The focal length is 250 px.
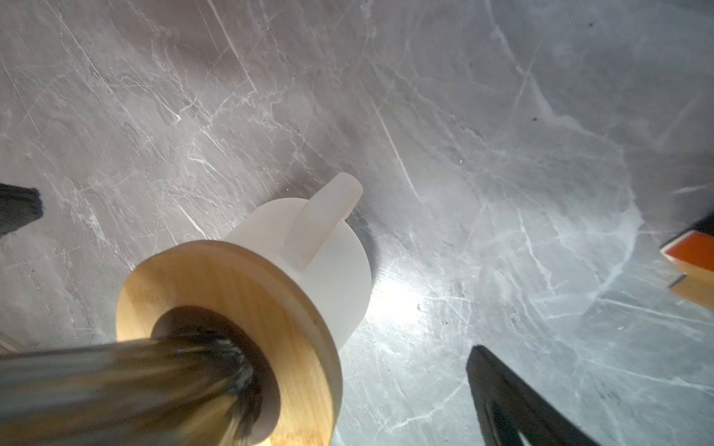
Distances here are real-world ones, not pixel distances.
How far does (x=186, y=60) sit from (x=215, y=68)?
0.99 inches

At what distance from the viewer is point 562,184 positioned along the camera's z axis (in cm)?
13.5

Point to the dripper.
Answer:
(116, 386)

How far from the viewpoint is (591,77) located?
0.401ft

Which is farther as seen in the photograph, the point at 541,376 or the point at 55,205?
the point at 55,205

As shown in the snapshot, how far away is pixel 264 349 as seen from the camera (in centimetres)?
8.6

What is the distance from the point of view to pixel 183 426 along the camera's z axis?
2.40 inches

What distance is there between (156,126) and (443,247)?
232 mm

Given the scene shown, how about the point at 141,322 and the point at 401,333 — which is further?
the point at 401,333

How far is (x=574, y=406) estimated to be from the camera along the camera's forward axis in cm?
16.2

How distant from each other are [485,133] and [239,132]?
0.526 ft

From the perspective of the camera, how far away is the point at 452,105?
14.1cm

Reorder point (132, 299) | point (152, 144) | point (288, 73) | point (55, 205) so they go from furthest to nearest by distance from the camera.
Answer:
point (55, 205), point (152, 144), point (288, 73), point (132, 299)

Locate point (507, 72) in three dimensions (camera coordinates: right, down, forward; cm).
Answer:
(8.3, -7.0, 13.1)

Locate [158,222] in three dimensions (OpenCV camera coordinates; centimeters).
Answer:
(-16.8, 0.6, 22.2)

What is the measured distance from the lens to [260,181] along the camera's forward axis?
0.605 feet

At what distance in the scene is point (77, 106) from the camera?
216mm

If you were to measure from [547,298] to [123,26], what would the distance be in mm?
339
